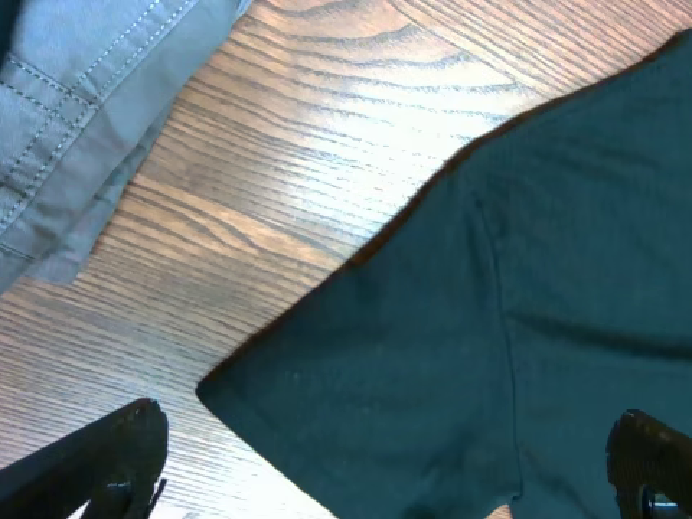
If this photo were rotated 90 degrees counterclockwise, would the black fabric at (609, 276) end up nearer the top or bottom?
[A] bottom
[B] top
[B]
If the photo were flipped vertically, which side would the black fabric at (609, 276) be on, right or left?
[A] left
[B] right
[B]
